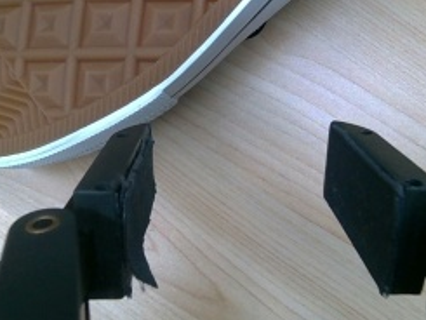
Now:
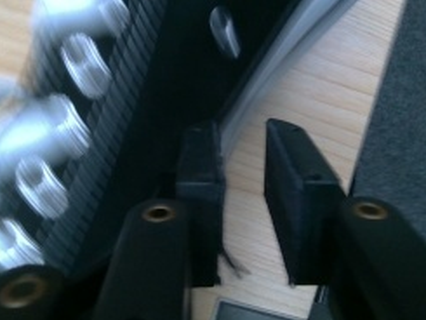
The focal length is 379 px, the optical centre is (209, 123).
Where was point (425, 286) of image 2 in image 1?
on the gripper
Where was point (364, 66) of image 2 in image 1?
out of view
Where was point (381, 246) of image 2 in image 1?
on the gripper
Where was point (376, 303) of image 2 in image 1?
on the gripper
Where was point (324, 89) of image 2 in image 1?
out of view
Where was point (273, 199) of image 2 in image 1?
on the gripper
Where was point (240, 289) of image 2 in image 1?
out of view
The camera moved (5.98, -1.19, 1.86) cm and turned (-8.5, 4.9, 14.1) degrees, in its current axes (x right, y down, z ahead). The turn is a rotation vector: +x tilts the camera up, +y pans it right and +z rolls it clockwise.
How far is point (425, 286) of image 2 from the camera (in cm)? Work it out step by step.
Match in image 1: it moves with the camera, so can't triangulate
Depth by eye ≈ 5.2 cm
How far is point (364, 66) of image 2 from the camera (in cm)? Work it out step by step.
Match in image 1: out of view, so can't triangulate
Depth by eye ≈ 18.8 cm
